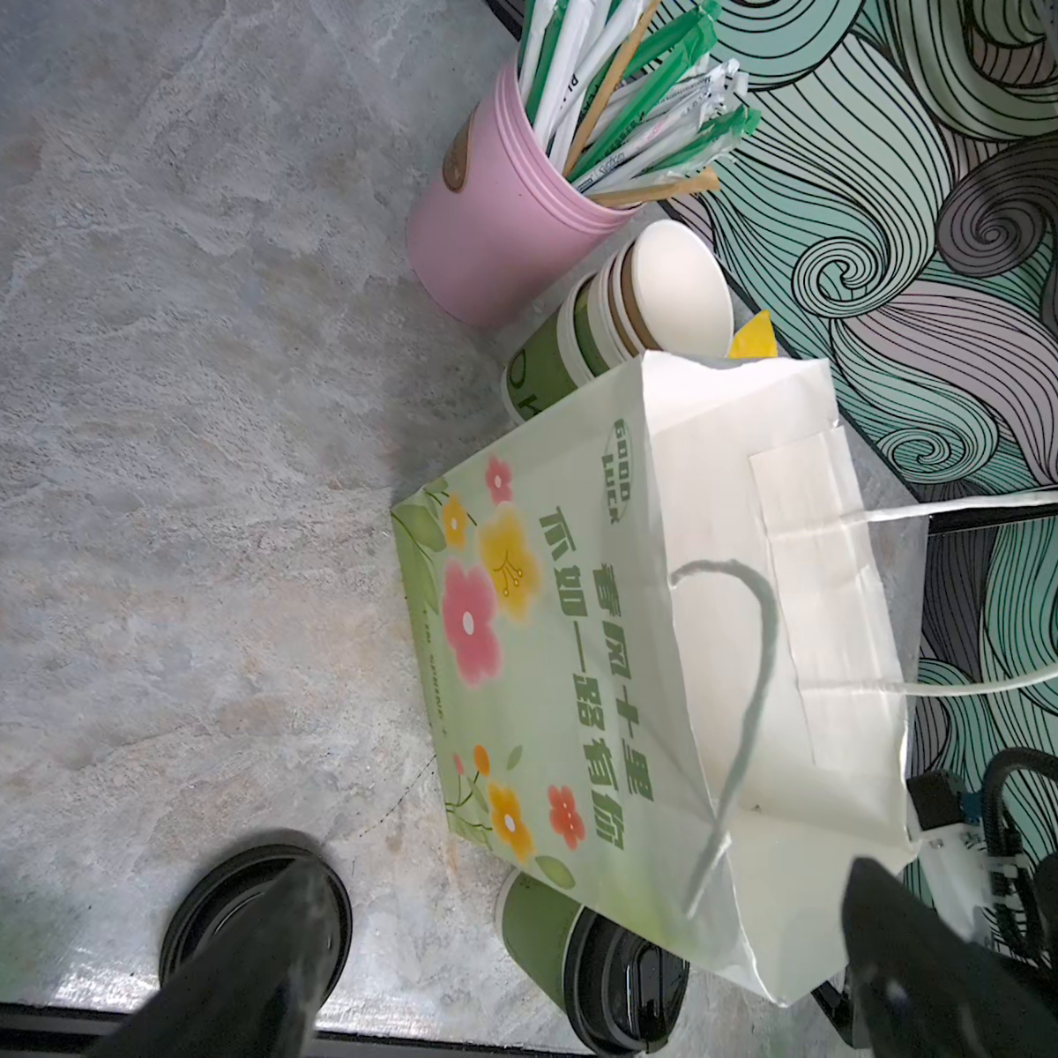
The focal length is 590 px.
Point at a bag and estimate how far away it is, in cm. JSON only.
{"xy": [620, 696], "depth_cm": 22.6}
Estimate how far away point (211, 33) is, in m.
0.37
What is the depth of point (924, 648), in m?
0.93
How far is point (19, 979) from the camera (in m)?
0.27
